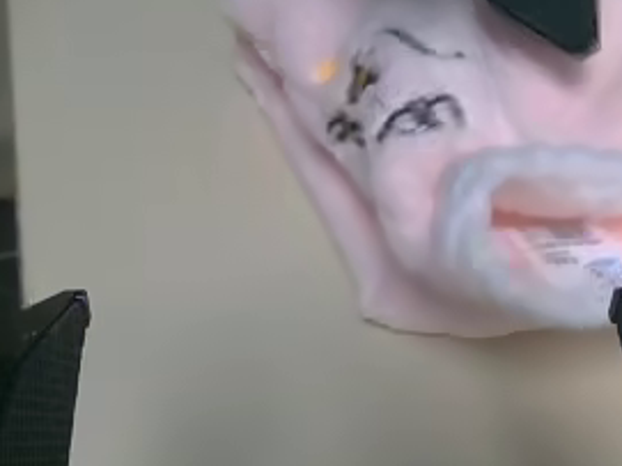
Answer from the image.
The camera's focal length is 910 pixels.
which of the towel located at [565, 157] and the spot at [370, 56] does the camera see from farther away
Answer:
The spot at [370, 56] is deeper.
Along the viewing direction, how far away is the spot at [118, 239]? No need to be exact.
Answer:
The depth is 0.28 metres.
The spot at [51, 175] — depth? No need to be exact.
Answer:
It's about 0.31 metres away.
